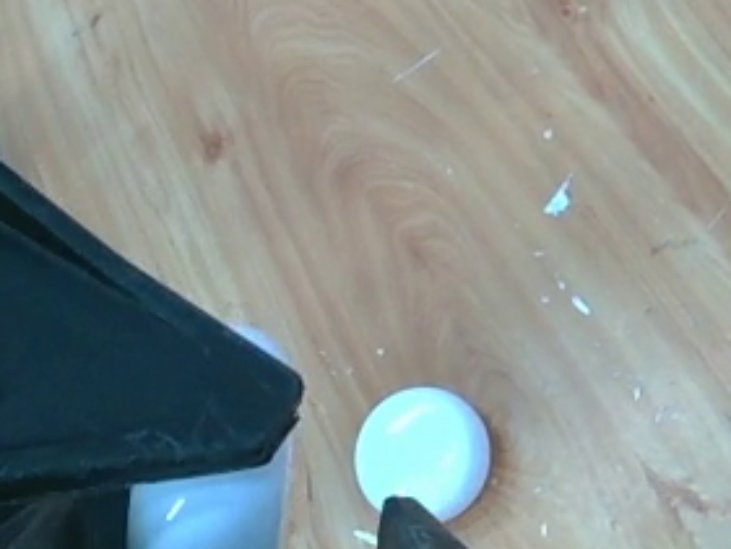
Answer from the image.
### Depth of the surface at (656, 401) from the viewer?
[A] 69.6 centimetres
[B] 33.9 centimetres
B

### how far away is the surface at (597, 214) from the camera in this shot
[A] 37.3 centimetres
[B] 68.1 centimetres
A

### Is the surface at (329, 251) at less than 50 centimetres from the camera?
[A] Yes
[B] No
A

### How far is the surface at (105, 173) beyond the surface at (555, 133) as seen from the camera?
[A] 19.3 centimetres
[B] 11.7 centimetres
B

